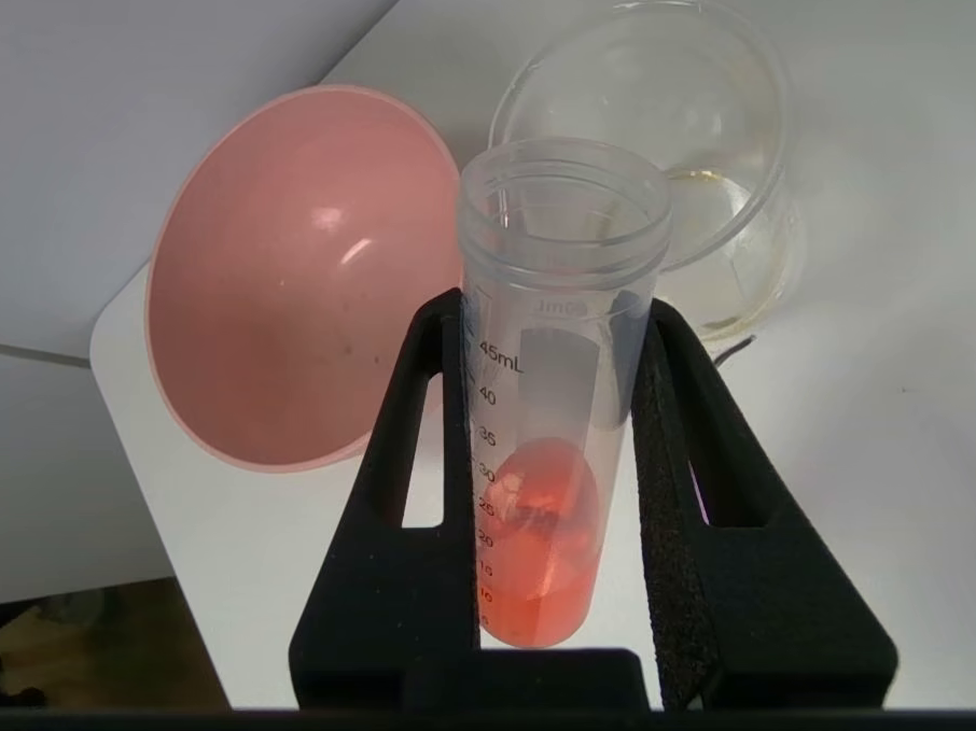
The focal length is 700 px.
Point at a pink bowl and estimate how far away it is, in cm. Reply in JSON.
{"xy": [307, 250], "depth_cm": 32.5}
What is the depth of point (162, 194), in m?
0.37
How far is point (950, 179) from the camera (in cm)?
24.5
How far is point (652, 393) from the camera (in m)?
0.11
